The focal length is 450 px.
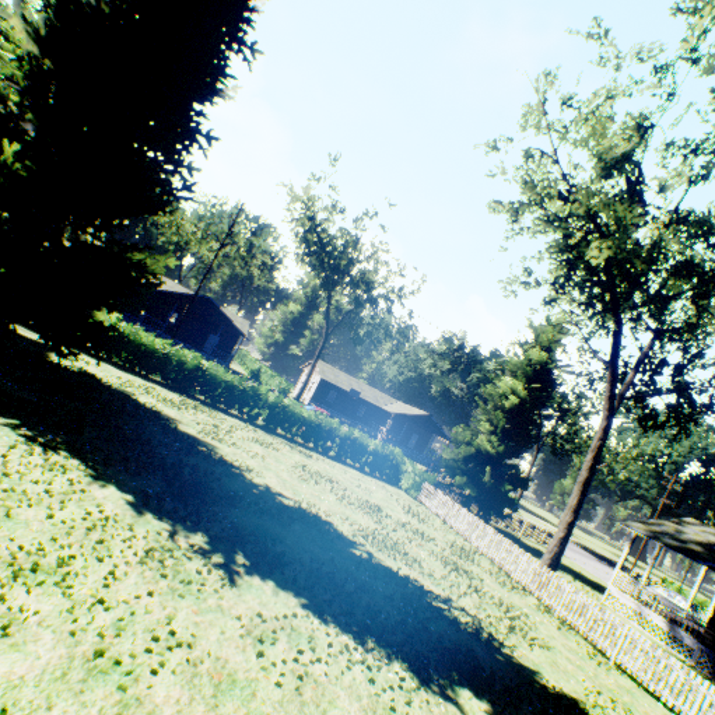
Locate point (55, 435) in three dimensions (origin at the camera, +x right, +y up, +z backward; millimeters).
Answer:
(-7227, -1931, -10988)

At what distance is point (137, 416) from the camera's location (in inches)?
636

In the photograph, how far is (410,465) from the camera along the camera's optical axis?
2911 centimetres

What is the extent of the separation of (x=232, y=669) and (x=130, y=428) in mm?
9934

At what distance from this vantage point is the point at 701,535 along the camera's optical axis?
78.2 feet

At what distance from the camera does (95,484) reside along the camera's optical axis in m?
9.44

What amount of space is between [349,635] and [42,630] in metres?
4.95

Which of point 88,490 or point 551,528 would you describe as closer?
point 88,490

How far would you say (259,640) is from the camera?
22.1 ft

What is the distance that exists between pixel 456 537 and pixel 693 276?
15.9 m

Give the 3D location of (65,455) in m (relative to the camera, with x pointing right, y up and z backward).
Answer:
(-6.39, -2.19, -10.00)

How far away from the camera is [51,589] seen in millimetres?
5886

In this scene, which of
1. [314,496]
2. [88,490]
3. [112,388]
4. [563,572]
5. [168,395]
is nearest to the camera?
[88,490]

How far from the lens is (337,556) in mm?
11860

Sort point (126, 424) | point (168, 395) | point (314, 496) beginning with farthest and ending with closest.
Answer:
point (168, 395) → point (314, 496) → point (126, 424)

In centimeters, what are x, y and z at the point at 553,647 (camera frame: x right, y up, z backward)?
(594, -881, -1274)

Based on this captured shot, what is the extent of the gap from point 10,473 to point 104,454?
9.91 feet

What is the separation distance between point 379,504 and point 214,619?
590 inches

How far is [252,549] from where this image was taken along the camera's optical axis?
31.9 feet

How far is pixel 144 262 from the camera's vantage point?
17.9m

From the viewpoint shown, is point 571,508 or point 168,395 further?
point 168,395

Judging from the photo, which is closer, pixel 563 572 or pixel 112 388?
pixel 112 388

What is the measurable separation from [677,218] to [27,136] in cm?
2200
